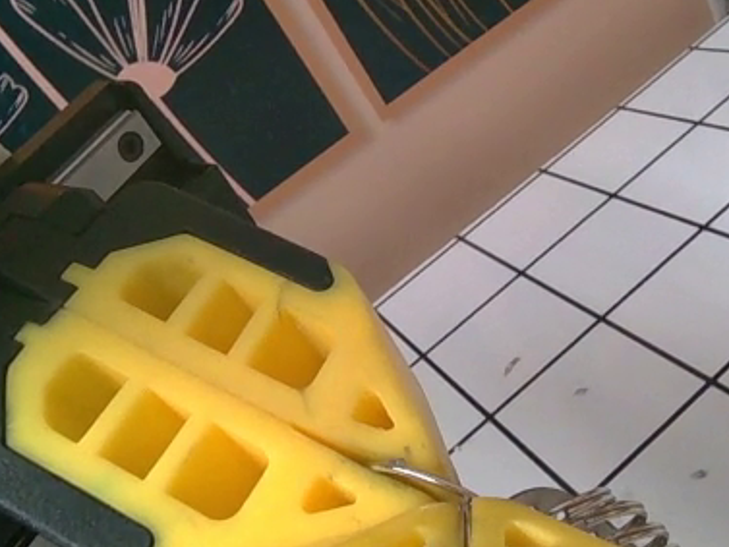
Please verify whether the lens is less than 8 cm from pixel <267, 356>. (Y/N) N
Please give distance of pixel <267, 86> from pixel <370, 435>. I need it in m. 0.595
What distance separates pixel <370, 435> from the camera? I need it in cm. 10.0
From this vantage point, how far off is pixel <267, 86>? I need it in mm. 661
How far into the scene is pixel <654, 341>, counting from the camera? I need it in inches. 18.0
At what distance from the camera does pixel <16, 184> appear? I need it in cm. 14.5
